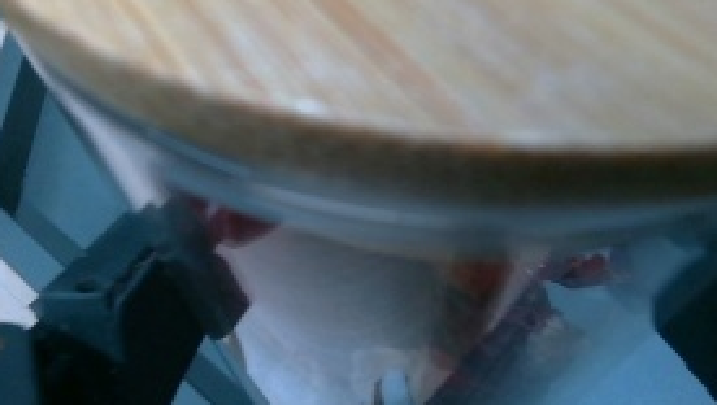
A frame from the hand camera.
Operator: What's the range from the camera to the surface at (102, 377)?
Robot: around 7.0 cm
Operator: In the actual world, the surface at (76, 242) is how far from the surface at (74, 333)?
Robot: around 13.9 cm
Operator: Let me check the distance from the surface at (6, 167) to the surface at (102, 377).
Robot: around 15.8 cm
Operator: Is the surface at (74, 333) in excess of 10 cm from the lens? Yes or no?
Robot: no
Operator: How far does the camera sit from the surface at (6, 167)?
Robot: around 19.5 cm
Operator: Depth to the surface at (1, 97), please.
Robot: around 20.3 cm
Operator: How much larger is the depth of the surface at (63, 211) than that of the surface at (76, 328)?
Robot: around 13.1 cm
